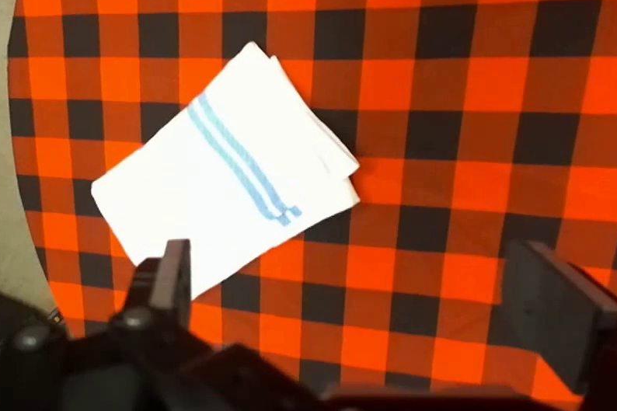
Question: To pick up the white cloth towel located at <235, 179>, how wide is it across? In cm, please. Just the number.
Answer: 15.0

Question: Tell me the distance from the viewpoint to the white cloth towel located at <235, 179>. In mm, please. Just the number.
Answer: 521

